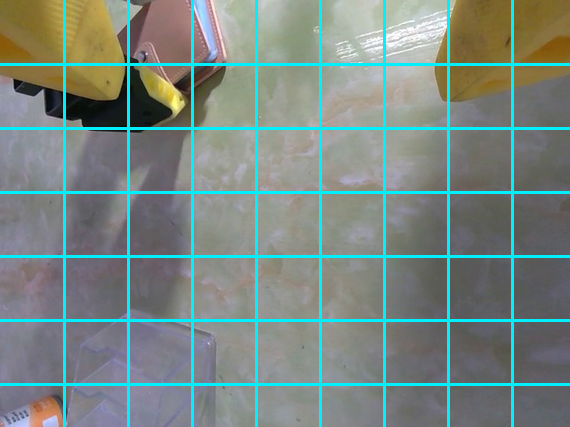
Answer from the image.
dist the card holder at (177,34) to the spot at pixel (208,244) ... 15.1 cm
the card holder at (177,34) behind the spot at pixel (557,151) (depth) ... 9.7 cm
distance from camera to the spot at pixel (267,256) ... 23.1 cm
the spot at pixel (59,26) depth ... 7.0 cm
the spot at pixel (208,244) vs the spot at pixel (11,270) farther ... The spot at pixel (11,270)
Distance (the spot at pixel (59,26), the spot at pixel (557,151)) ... 18.0 cm
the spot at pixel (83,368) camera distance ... 27.4 cm
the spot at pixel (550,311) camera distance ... 15.0 cm
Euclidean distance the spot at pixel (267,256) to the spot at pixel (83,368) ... 18.1 cm
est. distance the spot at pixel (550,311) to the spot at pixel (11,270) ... 57.0 cm
